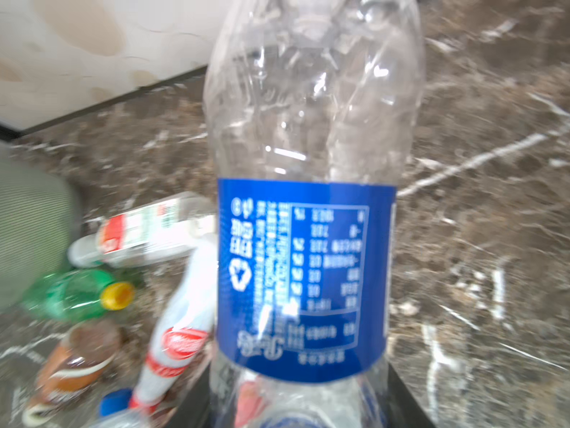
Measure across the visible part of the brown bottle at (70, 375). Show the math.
Actual span ~ 5.4 cm
Edges: (48, 357), (86, 387)
Span in pixels = sqrt((86 - 48)**2 + (387 - 357)**2) = 48 px
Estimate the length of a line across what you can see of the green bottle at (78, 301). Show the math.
Actual span ~ 6.0 cm
Edges: (73, 270), (82, 319)
Span in pixels = sqrt((82 - 73)**2 + (319 - 270)**2) = 50 px
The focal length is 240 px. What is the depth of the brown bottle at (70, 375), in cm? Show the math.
Distance = focal length * actual span / span in pixels = 240 * 5.4 / 48 = 27.0 cm
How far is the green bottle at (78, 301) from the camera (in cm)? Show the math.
Distance = focal length * actual span / span in pixels = 240 * 6.0 / 50 = 28.8 cm
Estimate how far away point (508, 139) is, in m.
0.221
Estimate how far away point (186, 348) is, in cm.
24.7
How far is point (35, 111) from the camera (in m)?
0.516
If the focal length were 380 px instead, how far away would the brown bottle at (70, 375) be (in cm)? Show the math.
Distance = focal length * actual span / span in pixels = 380 * 5.4 / 48 = 42.8 cm
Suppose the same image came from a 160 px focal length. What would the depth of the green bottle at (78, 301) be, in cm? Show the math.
Distance = focal length * actual span / span in pixels = 160 * 6.0 / 50 = 19.2 cm
